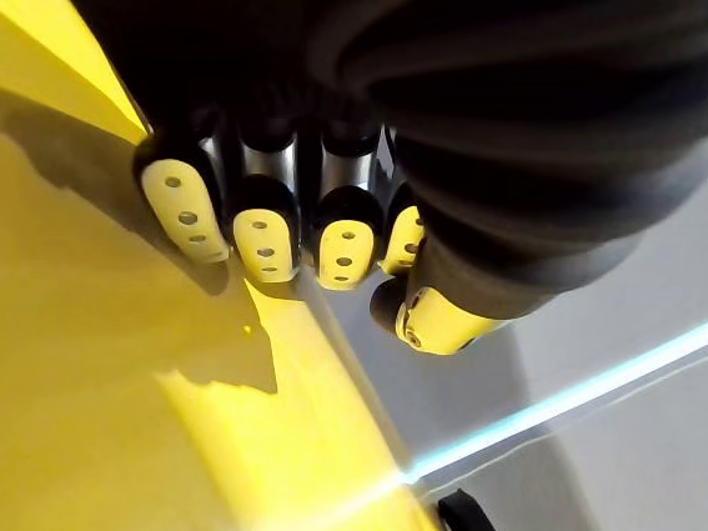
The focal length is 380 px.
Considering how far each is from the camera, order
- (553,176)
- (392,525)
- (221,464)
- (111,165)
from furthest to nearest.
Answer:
1. (392,525)
2. (111,165)
3. (221,464)
4. (553,176)

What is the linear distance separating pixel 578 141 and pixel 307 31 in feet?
0.132

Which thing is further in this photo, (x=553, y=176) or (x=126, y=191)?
(x=126, y=191)

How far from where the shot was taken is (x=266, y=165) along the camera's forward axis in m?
0.096

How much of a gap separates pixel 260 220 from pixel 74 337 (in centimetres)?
4.7

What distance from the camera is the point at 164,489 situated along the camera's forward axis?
0.219 ft

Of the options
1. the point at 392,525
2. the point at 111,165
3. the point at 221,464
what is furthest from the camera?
the point at 392,525

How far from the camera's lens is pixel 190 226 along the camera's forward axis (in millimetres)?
102

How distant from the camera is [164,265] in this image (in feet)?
0.349

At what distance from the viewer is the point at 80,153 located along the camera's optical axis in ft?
0.331

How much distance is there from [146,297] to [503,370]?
30.50 inches

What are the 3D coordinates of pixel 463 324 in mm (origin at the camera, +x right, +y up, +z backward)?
(27, -15, -93)

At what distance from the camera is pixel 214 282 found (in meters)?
0.122

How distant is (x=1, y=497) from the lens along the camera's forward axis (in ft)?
0.157

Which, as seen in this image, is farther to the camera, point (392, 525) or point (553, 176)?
point (392, 525)

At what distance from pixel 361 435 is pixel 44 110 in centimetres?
13.8

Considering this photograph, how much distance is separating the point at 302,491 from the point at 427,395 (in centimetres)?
69.7

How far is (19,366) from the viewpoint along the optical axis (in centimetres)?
6.1

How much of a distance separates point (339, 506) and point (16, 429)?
3.49 inches

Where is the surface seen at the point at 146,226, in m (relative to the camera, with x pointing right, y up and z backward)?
(-0.058, 0.011, -0.108)

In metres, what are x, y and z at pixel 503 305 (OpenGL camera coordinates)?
(0.031, -0.008, -0.078)

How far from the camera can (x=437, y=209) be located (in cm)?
6.7
